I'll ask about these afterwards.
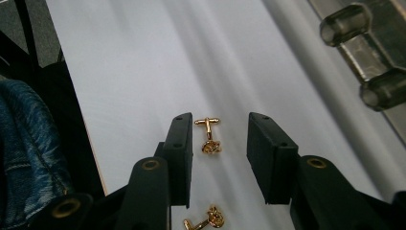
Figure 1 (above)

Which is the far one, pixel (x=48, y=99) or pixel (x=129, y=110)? pixel (x=48, y=99)
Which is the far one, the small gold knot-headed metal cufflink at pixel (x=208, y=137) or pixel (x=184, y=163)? small gold knot-headed metal cufflink at pixel (x=208, y=137)
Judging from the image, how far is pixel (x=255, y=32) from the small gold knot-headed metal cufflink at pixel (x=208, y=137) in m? 0.090
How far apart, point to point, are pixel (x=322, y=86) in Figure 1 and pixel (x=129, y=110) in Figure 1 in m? 0.141
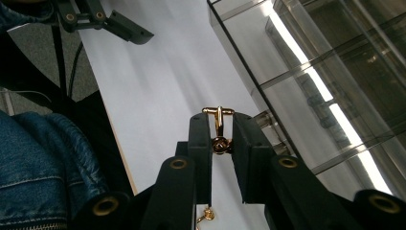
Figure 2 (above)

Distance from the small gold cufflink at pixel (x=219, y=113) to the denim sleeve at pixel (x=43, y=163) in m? 0.237
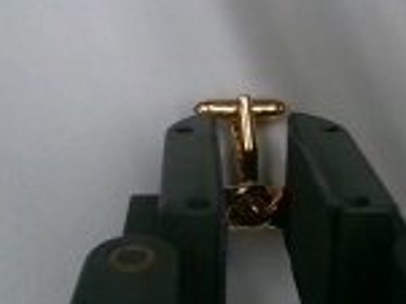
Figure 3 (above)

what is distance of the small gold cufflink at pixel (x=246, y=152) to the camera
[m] 0.092
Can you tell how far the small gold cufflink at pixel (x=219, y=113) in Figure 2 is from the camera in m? 0.092
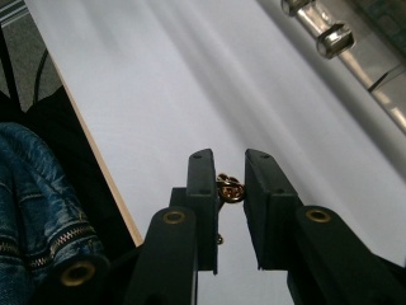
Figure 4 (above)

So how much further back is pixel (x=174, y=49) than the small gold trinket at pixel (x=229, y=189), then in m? 0.110
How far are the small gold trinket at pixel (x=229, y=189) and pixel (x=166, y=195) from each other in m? 0.094
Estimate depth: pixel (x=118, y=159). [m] 0.199
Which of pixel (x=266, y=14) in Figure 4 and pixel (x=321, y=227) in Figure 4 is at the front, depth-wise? pixel (x=321, y=227) in Figure 4
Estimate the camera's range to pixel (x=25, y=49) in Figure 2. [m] 1.053
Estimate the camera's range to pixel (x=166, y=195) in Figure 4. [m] 0.189
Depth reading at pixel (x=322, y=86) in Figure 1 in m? 0.150
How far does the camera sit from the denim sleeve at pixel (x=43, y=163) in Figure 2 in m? 0.231
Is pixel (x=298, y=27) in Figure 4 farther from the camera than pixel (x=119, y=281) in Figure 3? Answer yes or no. Yes.
